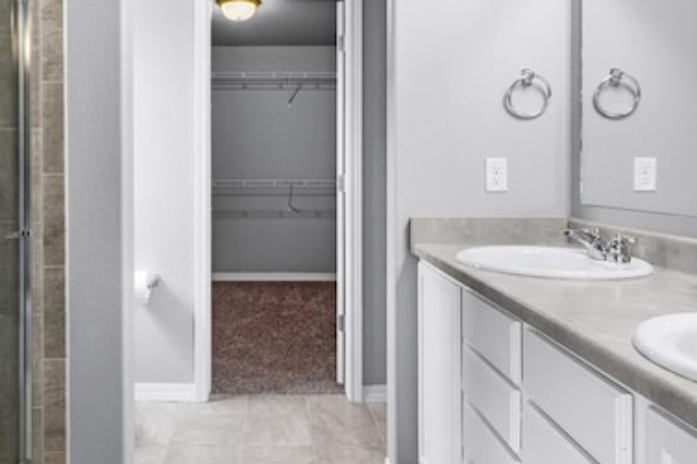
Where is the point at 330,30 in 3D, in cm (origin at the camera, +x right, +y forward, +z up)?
(-17, 565, 183)

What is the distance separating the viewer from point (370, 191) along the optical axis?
317 cm

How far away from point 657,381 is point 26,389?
1781 mm

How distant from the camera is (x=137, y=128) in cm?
299

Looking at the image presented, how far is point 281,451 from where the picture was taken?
2.67m

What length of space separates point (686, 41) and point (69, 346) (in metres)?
2.01

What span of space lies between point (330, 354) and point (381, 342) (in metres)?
0.83

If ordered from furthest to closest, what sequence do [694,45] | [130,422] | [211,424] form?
[211,424]
[130,422]
[694,45]

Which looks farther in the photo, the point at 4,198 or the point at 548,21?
the point at 548,21

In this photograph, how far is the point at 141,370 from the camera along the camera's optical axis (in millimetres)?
3130

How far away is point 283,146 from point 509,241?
4.44 metres

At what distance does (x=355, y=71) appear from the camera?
305cm

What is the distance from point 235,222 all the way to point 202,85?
144 inches

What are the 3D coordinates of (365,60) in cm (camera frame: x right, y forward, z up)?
(8, 308, 85)

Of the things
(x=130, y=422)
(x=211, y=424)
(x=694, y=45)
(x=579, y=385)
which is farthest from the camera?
(x=211, y=424)

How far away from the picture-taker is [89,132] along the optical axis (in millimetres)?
1936

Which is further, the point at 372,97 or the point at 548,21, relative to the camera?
the point at 372,97

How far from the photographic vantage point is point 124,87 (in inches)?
76.8

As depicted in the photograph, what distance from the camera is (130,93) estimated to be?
6.62 feet

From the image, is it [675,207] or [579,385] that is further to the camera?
[675,207]

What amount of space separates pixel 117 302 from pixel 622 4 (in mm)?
1847

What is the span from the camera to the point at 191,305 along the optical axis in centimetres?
311

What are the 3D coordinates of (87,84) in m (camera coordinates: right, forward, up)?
(-0.84, 1.92, 0.47)
